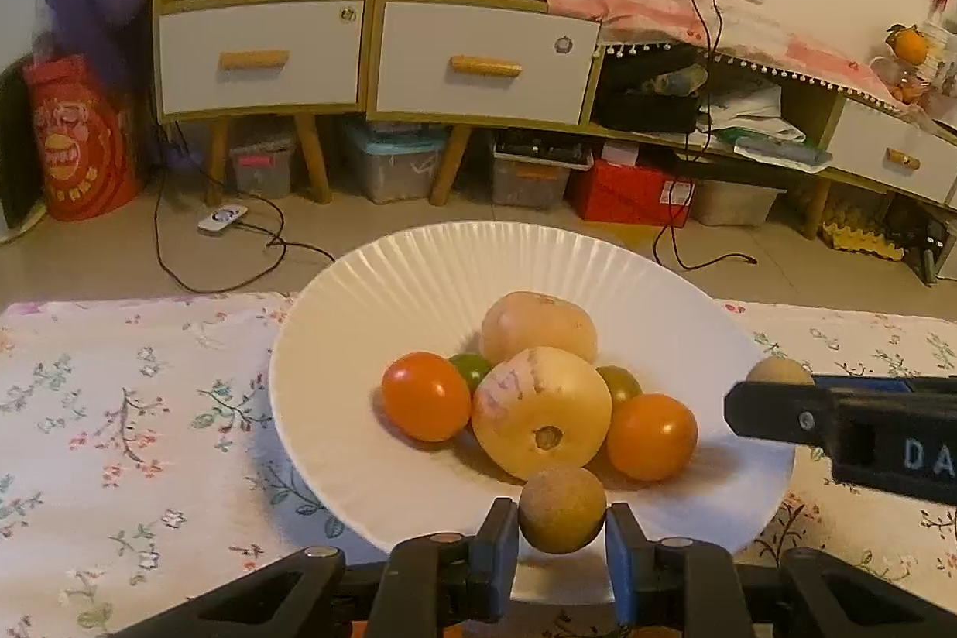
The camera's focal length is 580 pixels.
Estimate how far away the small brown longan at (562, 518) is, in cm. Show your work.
Real size ≈ 2.4 cm
Edges: (562, 466), (562, 554)
Size in pixels = 554 - 466 = 88 px
Distance from the camera = focal length · real size / size in pixels = 580 · 2.4 / 88 = 15.8 cm
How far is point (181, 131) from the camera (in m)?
0.811
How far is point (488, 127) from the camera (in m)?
1.010
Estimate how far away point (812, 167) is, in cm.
104.1
